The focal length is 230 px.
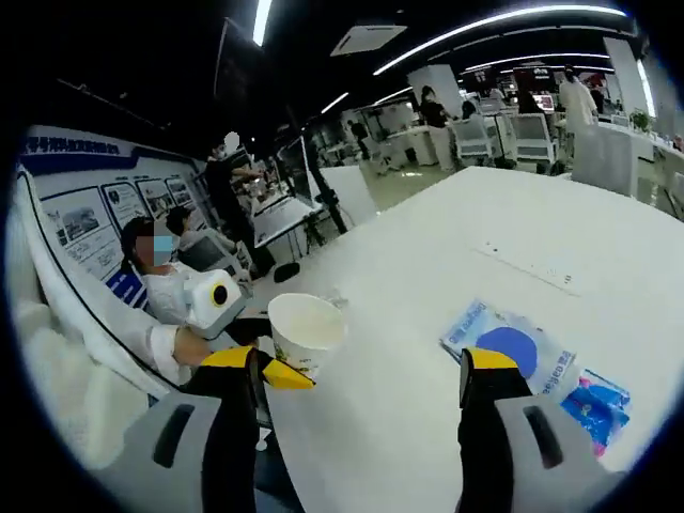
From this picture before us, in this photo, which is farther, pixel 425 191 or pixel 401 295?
pixel 425 191

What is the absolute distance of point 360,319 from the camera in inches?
18.11

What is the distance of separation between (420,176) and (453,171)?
0.623 meters

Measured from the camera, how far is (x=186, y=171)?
12.308ft

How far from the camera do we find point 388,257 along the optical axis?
62.0 cm

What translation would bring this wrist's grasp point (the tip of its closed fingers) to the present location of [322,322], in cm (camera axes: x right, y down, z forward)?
(-4.1, 1.4, 7.8)

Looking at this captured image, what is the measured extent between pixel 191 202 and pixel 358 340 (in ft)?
15.679

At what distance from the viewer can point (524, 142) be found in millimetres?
1723

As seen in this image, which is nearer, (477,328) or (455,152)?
(477,328)

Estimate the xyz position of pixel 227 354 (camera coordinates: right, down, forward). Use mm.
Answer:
(-59, 49, 85)

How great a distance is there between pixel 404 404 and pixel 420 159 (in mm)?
4603

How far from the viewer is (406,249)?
24.37 inches

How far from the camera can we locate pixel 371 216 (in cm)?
246.1

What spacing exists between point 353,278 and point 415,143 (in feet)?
13.931

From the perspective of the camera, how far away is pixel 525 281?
1.161 ft

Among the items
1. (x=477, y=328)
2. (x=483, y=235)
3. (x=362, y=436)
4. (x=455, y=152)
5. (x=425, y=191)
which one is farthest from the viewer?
(x=455, y=152)

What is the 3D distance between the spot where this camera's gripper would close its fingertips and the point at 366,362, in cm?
27.5

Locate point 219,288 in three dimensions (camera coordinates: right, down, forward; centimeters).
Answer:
(-15.1, 4.4, 22.0)

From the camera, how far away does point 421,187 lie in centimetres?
333.5

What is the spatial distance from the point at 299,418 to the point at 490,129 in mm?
3710

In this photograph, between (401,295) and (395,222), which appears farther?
(395,222)

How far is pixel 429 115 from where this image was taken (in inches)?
121.24

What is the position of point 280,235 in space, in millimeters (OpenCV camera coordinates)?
(-243, -45, 720)

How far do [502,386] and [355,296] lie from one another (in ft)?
1.559

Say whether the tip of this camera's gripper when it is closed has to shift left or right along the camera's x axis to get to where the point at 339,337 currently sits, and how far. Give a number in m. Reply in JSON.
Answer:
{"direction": "left", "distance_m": 0.025}

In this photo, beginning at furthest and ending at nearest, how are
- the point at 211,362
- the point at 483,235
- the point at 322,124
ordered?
1. the point at 322,124
2. the point at 483,235
3. the point at 211,362

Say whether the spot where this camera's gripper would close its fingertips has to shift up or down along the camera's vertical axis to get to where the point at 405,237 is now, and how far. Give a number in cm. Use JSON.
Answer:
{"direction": "up", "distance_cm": 9.1}
